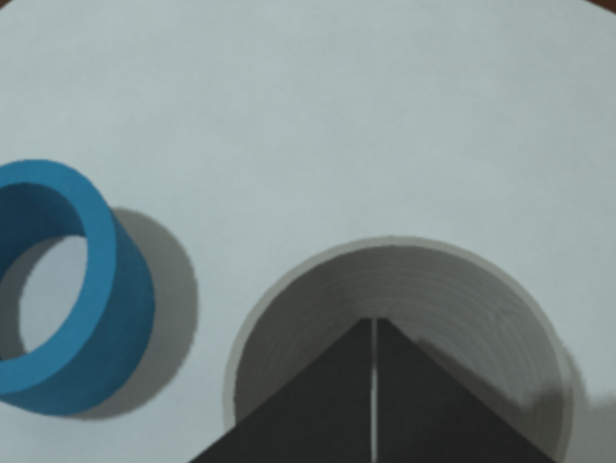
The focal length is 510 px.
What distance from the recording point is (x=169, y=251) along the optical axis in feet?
0.77

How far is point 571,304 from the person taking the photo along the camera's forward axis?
21.2 centimetres

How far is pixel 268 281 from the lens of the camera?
0.740 feet

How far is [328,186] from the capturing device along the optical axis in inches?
9.70

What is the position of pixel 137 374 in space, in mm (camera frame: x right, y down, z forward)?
(-73, 62, 207)

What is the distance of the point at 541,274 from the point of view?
0.22 metres

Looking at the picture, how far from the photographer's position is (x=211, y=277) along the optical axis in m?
0.23

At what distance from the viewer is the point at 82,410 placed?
0.651 feet

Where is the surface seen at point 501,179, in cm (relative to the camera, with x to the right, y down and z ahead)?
(9.7, -2.5, 24.4)

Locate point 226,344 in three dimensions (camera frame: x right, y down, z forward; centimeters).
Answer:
(-3.5, 4.8, 21.3)

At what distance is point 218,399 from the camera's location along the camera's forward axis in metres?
0.20

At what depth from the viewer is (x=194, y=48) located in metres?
0.29
